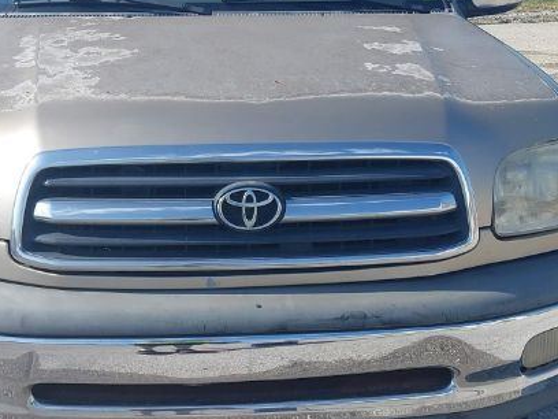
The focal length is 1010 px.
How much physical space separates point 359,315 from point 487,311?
325 millimetres

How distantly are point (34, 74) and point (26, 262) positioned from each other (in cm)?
71

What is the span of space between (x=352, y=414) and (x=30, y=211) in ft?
3.05

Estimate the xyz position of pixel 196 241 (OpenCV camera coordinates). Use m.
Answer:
(-0.20, 0.08, 2.49)

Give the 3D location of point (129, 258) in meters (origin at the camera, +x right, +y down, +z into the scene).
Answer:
(-0.37, 0.12, 2.48)

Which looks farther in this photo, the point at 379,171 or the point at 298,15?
the point at 298,15

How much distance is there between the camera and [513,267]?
2.65m

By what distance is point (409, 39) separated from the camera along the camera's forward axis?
3.40 metres

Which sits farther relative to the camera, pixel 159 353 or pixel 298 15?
pixel 298 15

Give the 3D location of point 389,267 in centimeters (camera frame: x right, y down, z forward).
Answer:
(28, 14, 256)

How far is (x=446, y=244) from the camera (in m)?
2.59

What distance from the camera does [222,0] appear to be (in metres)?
3.84

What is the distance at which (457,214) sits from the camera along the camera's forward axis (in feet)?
8.48

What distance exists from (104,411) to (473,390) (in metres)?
0.91

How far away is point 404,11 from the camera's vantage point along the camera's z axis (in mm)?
3863

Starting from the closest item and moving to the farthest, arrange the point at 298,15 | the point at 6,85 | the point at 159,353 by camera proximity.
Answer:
the point at 159,353
the point at 6,85
the point at 298,15

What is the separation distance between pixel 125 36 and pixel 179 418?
1.47 m

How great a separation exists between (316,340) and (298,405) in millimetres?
174

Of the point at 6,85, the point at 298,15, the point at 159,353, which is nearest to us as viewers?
the point at 159,353

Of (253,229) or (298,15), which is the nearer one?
(253,229)

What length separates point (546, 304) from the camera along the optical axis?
8.50 ft

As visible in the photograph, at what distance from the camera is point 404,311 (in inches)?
97.5

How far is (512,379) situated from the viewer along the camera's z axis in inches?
102
